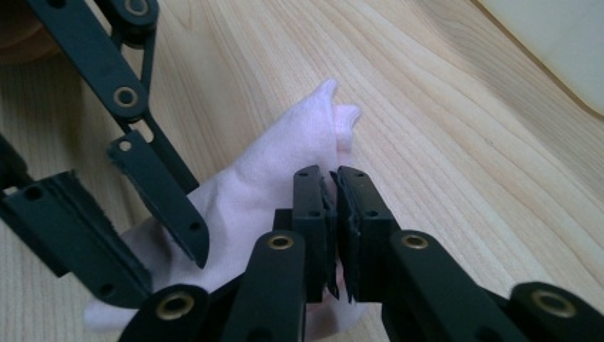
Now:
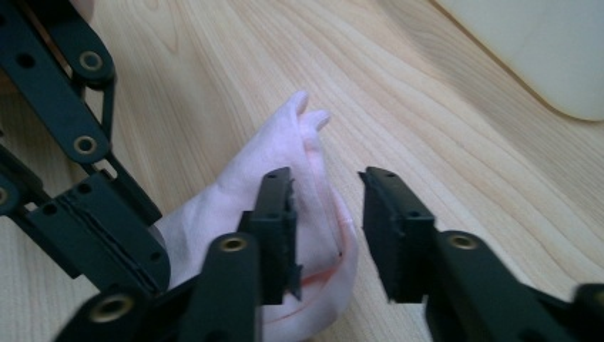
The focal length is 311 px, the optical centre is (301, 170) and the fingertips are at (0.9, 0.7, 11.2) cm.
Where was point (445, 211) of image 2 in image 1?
[471, 212]
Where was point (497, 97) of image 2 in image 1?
[529, 94]
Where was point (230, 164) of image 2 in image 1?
[250, 150]
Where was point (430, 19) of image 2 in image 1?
[460, 8]
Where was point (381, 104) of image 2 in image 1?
[405, 95]
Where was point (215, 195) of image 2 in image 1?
[233, 184]
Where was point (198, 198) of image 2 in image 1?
[212, 184]
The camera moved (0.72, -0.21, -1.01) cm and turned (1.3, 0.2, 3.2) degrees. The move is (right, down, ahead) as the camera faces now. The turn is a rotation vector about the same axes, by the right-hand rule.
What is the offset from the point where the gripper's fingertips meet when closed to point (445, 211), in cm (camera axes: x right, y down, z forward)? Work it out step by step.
In image 1: (471, 212)
Lens distortion: small
Without the rotation = (471, 212) rotated by (-1.3, -0.2, -3.2) degrees = (472, 210)
Disparity in x = 472 - 445 = 27 px
Pixels from centre = 472 - 301 = 171 px
Depth = (focal length * move right - pixels from centre * move ahead) / disparity = (311 * 0.72 - 171 * (-1.01)) / 27 = (223.92 - (-172.71)) / 27 = 396.63 / 27 = 14.7 cm
Right of the camera = (x - centre x) * depth / focal length = (445 - 301) * 14.7 / 311 = 6.8 cm
Down from the camera = (y - centre y) * depth / focal length = (211 - 170) * 14.7 / 311 = 1.9 cm
Offset = (right, down, depth) - fingertips = (6.8, 1.9, 14.7) - (0.9, 0.7, 11.2) = (5.9, 1.2, 3.5) cm
Would the fingertips close on that exact spot? no
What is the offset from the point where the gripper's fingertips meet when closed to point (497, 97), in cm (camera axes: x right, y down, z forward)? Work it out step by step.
In image 1: (529, 94)
Lens distortion: small
Without the rotation = (529, 94) rotated by (-1.3, -0.2, -3.2) degrees = (522, 89)
Disparity in x = 522 - 497 = 25 px
Pixels from centre = 522 - 301 = 221 px
Depth = (focal length * move right - pixels from centre * move ahead) / disparity = (311 * 0.72 - 221 * (-1.01)) / 25 = (223.92 - (-223.21)) / 25 = 447.13 / 25 = 17.9 cm
Right of the camera ~ 11.4 cm
Down from the camera ~ -4.3 cm
Offset = (right, down, depth) - fingertips = (11.4, -4.3, 17.9) - (0.9, 0.7, 11.2) = (10.5, -5.0, 6.7) cm
Would the fingertips close on that exact spot? no
